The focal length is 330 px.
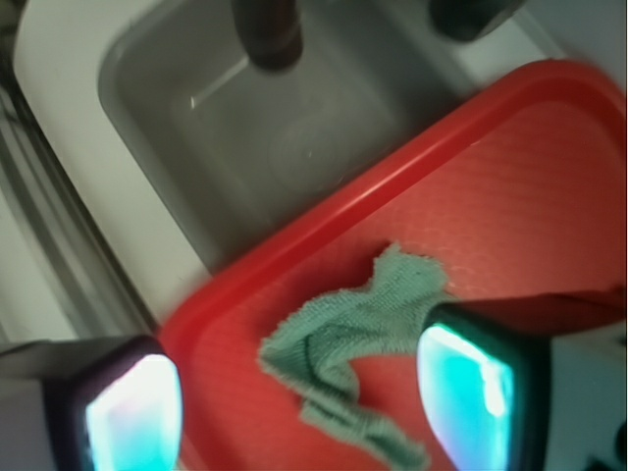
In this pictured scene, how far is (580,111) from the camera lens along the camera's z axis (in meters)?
0.146

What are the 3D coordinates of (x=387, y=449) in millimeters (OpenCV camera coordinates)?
(44, 104, 155)

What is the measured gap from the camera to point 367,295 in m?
0.153

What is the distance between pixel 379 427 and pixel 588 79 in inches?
7.71

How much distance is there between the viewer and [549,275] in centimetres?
14.8

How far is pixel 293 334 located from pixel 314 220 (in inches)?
2.23

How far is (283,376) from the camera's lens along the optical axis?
0.522ft

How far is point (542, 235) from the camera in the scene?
0.149 meters

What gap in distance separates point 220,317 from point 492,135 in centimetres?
16.5

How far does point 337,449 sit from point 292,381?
43mm

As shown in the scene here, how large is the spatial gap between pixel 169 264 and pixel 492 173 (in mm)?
181

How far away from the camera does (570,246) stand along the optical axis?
147mm

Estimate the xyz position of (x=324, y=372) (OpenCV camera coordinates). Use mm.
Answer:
(13, 64, 157)

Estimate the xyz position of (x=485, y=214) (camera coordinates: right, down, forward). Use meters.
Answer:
(0.090, -0.013, 0.153)

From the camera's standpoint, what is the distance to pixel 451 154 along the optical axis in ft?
0.508

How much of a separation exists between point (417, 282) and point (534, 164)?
0.082 m

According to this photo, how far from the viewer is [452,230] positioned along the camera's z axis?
155 millimetres

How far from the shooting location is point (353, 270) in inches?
6.32
